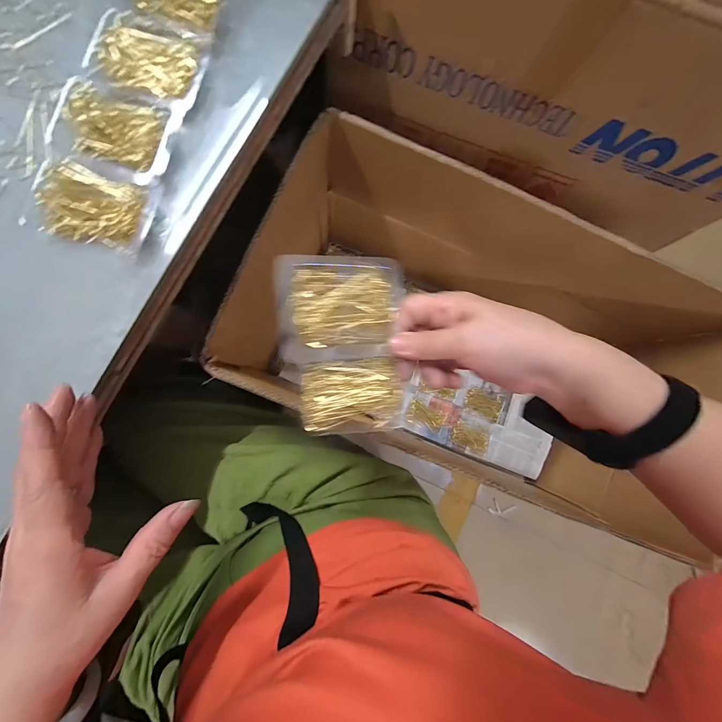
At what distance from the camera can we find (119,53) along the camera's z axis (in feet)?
0.838

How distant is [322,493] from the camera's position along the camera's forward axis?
1.288 ft

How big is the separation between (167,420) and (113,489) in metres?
0.106

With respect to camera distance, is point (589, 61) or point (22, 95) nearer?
point (22, 95)

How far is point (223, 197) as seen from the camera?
0.929 feet

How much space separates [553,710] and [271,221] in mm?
422

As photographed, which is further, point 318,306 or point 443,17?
point 443,17

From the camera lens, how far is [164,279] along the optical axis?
10.43 inches

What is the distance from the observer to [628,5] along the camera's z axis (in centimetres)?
28.6

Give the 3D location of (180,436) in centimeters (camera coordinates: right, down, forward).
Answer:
(-27.9, 11.7, 50.2)

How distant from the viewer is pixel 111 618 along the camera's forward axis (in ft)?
0.590

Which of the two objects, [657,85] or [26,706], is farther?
[657,85]

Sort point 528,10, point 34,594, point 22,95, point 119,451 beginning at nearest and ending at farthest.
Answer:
1. point 34,594
2. point 22,95
3. point 528,10
4. point 119,451

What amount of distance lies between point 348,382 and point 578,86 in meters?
0.418

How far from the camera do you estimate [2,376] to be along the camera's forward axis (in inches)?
9.86

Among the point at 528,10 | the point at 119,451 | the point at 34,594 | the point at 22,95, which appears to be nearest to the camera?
the point at 34,594

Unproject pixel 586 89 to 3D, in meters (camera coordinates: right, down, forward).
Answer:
(0.248, -0.299, 0.356)

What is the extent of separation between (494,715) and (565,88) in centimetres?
54.8

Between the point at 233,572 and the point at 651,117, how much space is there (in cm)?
67.9

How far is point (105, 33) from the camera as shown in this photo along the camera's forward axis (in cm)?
25.5

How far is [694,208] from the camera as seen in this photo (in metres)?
0.473

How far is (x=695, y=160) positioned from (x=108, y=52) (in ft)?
2.087

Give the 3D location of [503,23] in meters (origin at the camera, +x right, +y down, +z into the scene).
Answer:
(0.143, -0.337, 0.323)
